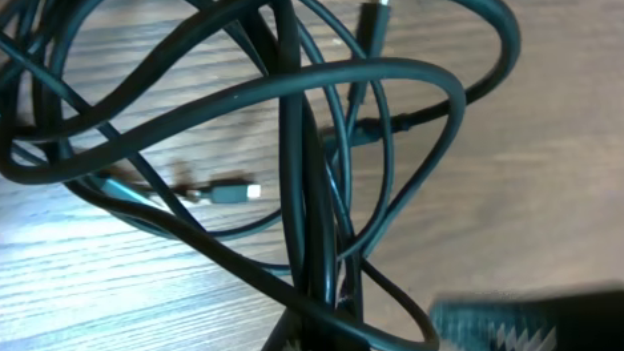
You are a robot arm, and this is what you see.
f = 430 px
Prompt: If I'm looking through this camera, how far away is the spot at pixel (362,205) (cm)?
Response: I'd say 30.3 centimeters.

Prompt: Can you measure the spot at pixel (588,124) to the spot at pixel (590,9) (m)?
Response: Roughly 0.114 meters in a straight line.

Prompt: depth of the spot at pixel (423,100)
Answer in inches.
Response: Its depth is about 11.2 inches.

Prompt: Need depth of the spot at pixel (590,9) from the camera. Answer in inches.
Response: 12.5 inches.

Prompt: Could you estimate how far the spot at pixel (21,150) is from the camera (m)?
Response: Close to 0.188 meters.

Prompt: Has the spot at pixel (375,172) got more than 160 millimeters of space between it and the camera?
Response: Yes.

